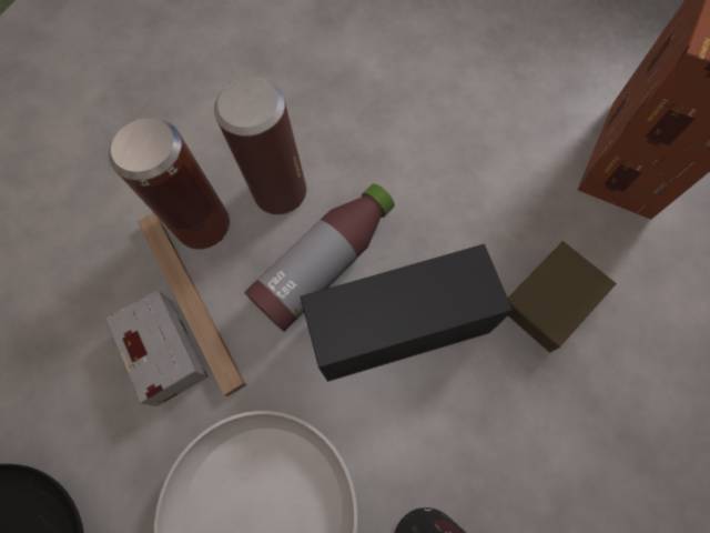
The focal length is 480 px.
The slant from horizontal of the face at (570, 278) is 0°.
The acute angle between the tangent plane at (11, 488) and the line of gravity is 88°.
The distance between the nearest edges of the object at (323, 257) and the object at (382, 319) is 4 mm.
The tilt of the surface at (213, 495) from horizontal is 0°.
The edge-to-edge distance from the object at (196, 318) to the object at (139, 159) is 7 mm.
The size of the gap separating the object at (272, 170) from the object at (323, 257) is 36 mm.
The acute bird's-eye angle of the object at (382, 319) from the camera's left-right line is 16°.
